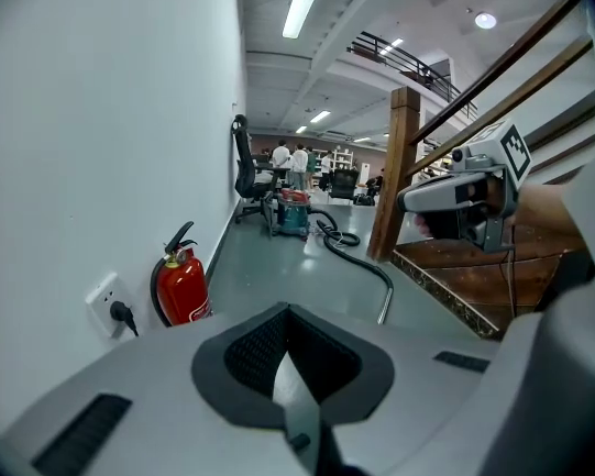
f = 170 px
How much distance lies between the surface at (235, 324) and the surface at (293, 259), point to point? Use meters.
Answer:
Approx. 1.170 meters.
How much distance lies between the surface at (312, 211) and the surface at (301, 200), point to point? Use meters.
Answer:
Approx. 0.179 meters.
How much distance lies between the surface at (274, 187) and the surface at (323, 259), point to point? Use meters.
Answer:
Approx. 0.884 meters.
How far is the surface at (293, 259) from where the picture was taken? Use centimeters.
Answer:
Approx. 124.2 centimeters.
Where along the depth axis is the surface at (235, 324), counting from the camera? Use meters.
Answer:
Approx. 0.078 meters.
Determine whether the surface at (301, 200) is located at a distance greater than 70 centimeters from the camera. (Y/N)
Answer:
Y.
